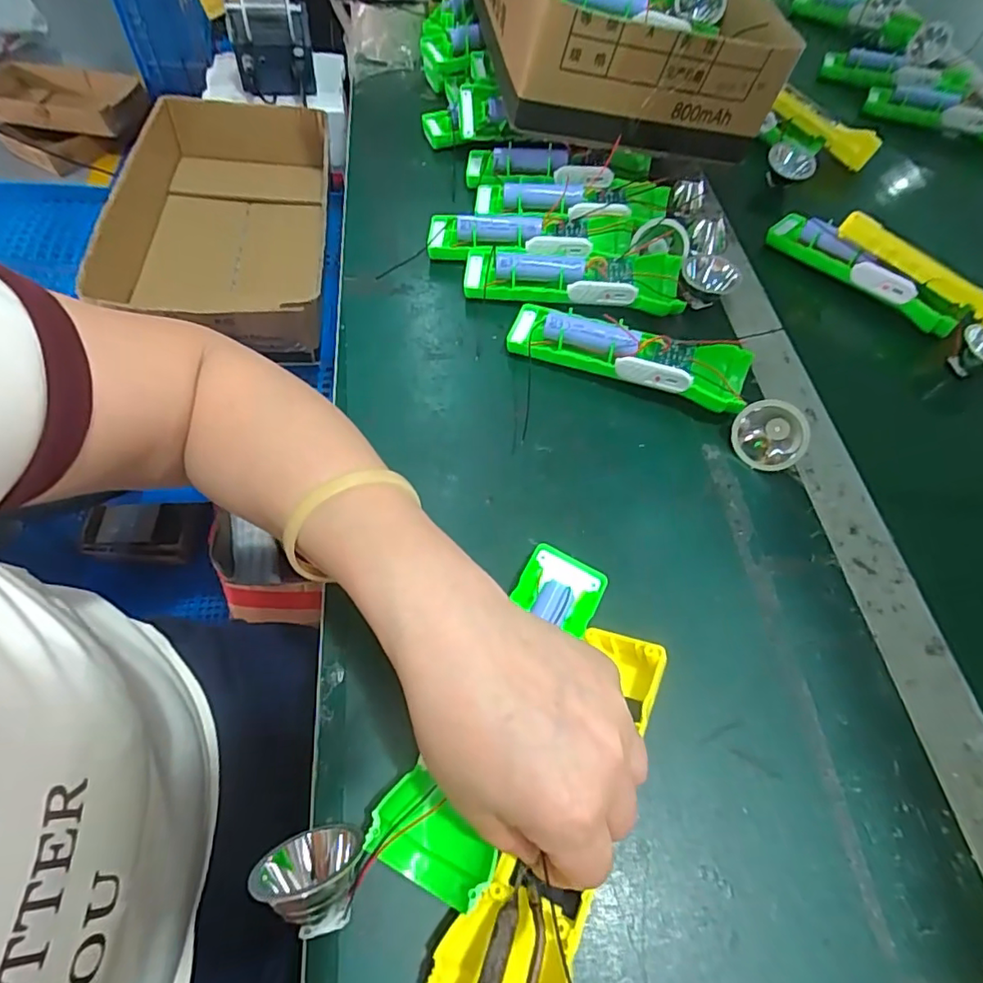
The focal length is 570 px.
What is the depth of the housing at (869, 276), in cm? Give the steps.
Edge pixels: (787, 214), (971, 314)
True size ≈ 17.3 cm
Size in the image = √((971 − 787)² + (314 − 214)²) = 209 px
Depth = focal length × true size ÷ size in the image = 570 × 17.3 ÷ 209 = 47.2 cm
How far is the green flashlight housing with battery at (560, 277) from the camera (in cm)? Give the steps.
Edge pixels: (463, 277), (679, 285)
True size ≈ 16.5 cm
Size in the image = √((679 − 463)² + (285 − 277)²) = 216 px
Depth = focal length × true size ÷ size in the image = 570 × 16.5 ÷ 216 = 43.5 cm
